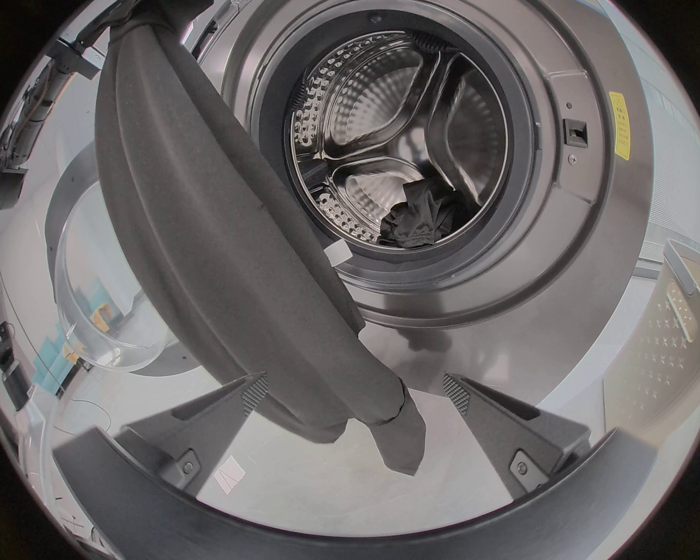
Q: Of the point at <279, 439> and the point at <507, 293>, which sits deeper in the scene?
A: The point at <279, 439>
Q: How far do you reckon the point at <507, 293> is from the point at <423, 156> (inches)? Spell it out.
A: Thirteen inches
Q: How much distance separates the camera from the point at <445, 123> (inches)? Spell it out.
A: Eleven inches
